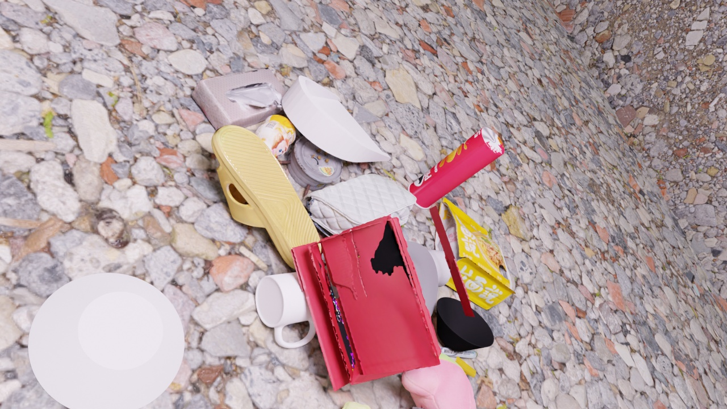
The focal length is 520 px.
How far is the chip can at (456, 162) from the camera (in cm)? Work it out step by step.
Edges: (414, 196), (498, 135)
Actual span across the view ≈ 22.0 cm
Apparent span = √((498 - 414)² + (196 - 135)²) = 104 px
Depth = focal length × actual span / apparent span = 520 × 22.0 / 104 = 110.0 cm
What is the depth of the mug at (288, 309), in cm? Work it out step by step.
Edges: (272, 274), (297, 348)
Actual span across the view ≈ 11.5 cm
Apparent span = √((297 - 272)² + (348 - 274)²) = 78 px
Depth = focal length × actual span / apparent span = 520 × 11.5 / 78 = 76.7 cm
